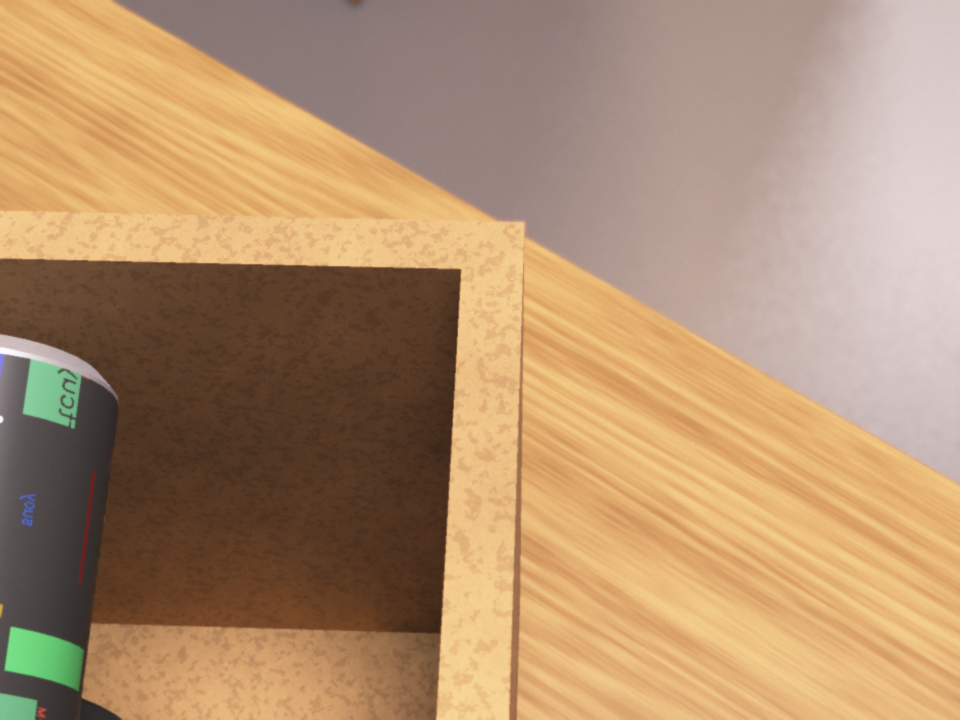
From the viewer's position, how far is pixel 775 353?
136.4 centimetres

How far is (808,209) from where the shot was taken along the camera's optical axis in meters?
1.441

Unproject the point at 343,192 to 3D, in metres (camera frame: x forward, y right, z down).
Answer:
(0.617, -0.045, -0.055)

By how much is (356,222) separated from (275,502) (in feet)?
0.332

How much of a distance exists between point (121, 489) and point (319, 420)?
0.062 meters

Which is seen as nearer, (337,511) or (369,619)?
(337,511)

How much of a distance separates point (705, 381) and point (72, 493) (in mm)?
261

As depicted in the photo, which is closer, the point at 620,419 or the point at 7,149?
the point at 620,419

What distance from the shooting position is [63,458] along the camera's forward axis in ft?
1.171

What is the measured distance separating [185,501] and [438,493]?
6.4cm

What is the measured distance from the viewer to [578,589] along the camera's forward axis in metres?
0.532

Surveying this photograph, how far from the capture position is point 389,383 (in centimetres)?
42.0

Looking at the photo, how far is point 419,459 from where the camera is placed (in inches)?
17.56

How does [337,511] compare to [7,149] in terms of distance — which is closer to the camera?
[337,511]

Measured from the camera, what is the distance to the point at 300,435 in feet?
1.442

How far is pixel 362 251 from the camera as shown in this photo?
0.387 m

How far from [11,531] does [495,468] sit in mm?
91

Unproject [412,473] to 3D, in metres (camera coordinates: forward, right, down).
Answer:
(0.452, -0.016, 0.027)

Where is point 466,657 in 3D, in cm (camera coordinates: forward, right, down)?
(33.4, -0.2, 5.3)

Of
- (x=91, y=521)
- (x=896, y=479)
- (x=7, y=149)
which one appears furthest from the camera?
(x=7, y=149)

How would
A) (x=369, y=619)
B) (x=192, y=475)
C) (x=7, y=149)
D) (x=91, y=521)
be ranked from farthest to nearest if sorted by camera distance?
(x=7, y=149), (x=369, y=619), (x=192, y=475), (x=91, y=521)

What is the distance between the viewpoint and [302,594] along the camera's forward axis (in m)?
0.506

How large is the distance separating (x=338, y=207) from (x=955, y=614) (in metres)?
0.234
